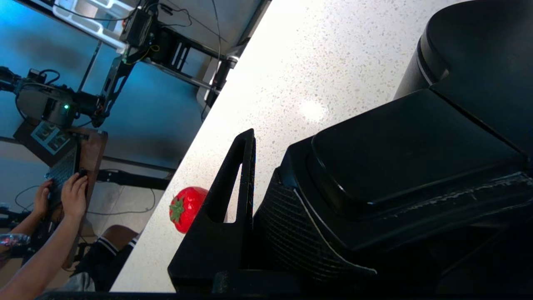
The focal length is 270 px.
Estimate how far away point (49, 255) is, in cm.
88.1
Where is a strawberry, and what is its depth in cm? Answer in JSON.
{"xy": [185, 208], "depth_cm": 41.8}
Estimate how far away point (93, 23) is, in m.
0.99
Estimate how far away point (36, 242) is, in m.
1.03
